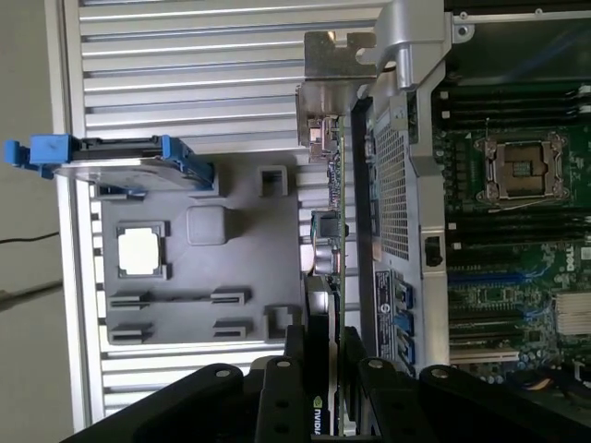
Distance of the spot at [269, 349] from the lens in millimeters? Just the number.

410

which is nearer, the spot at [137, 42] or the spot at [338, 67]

spot at [338, 67]

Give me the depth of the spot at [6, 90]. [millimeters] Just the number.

1228

